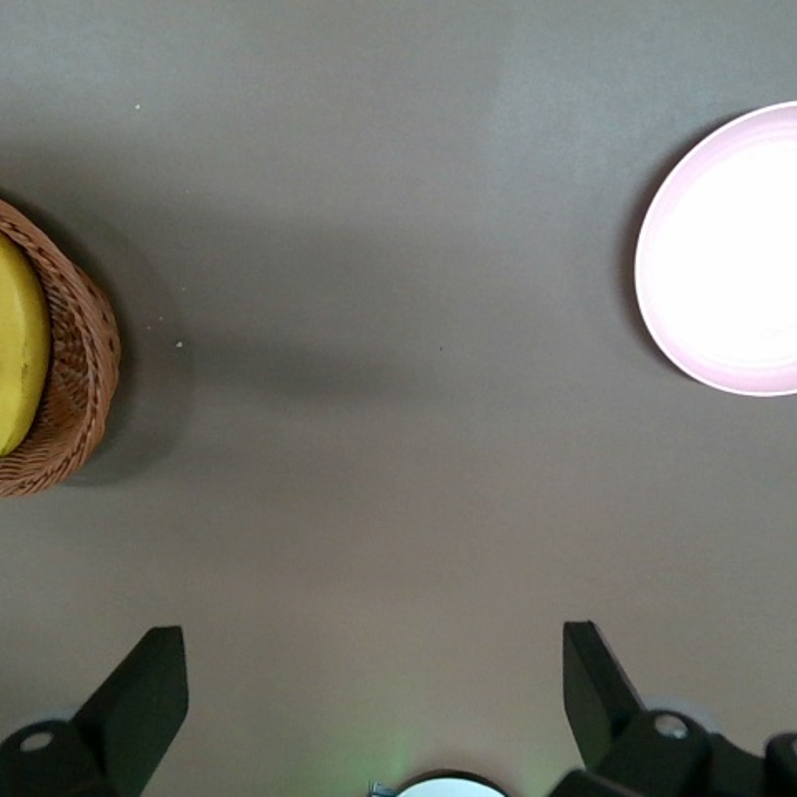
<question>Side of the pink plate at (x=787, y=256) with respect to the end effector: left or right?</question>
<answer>Easy: right.</answer>
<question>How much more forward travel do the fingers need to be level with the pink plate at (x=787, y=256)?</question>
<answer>29.9 centimeters forward.</answer>
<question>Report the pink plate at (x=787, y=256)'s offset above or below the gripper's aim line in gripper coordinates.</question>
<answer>It's 12.7 centimeters up in the gripper's frame.</answer>
